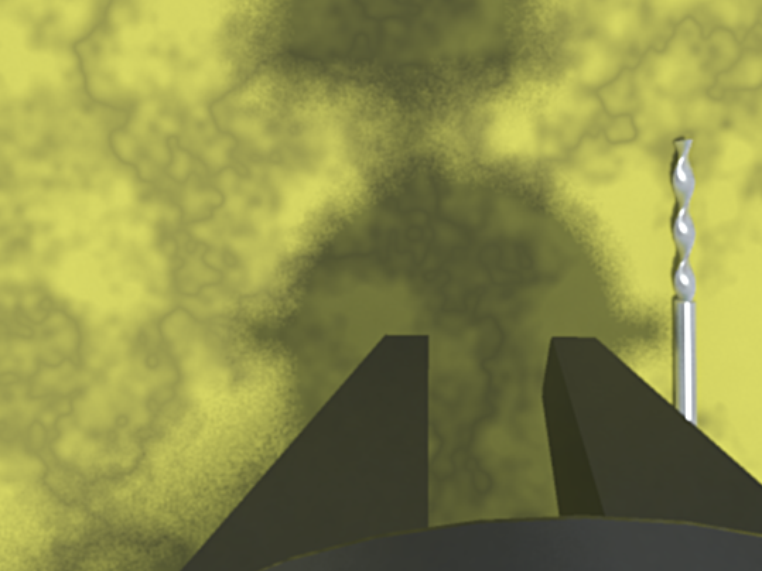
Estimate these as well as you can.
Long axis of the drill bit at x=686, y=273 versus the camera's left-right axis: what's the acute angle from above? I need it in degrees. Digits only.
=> 88
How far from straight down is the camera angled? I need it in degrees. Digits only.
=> 7
